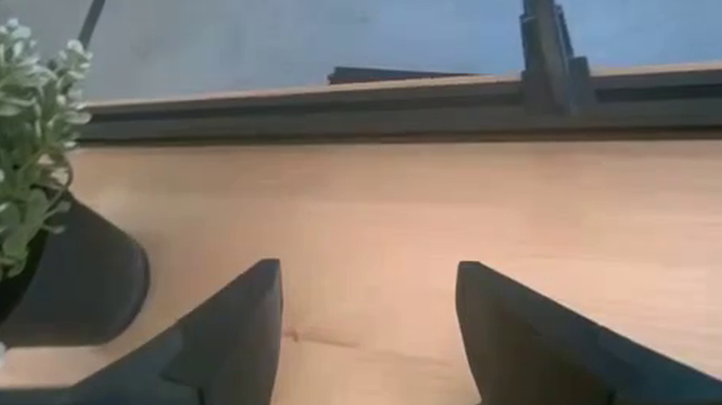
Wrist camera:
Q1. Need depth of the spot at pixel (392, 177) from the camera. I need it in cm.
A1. 24.8 cm

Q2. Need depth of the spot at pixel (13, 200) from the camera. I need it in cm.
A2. 15.9 cm

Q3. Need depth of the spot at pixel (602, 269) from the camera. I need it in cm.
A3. 20.1 cm

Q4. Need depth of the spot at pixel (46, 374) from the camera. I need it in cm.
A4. 27.8 cm

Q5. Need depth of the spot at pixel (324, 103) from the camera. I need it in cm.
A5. 25.5 cm

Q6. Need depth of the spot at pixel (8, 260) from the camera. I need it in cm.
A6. 15.9 cm

